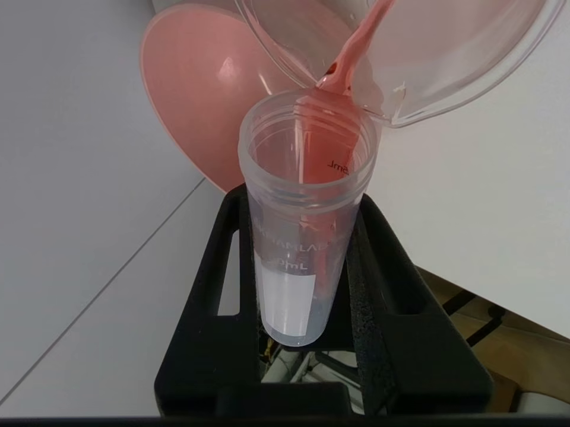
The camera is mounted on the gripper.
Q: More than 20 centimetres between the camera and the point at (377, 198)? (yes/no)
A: Yes
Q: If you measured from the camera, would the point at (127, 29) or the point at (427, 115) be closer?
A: point at (427, 115)
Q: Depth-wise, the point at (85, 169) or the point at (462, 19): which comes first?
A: point at (462, 19)
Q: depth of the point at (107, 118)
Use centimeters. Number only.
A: 29.4
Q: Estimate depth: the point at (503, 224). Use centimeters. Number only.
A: 26.6
